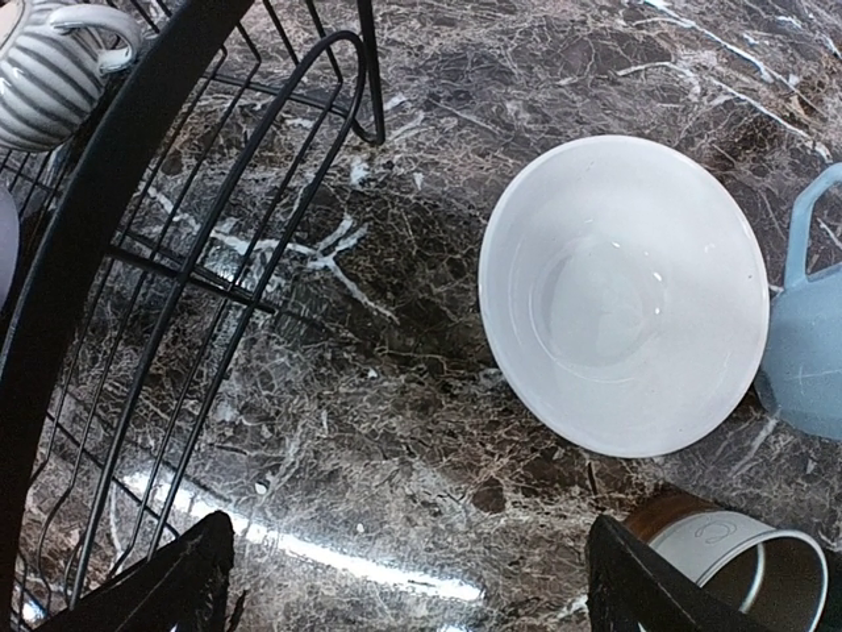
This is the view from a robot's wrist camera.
Prompt: To have a horizontal scan of the image reach the light-blue mug at (799, 378) only after the grey-striped mug at (57, 62), should it begin at the left or right edge?
Response: left

Prompt: Someone named the side of the grey-striped mug at (57, 62) that the light-blue mug at (799, 378) is on and got it wrong. Which side did they name, right or left?
Response: left

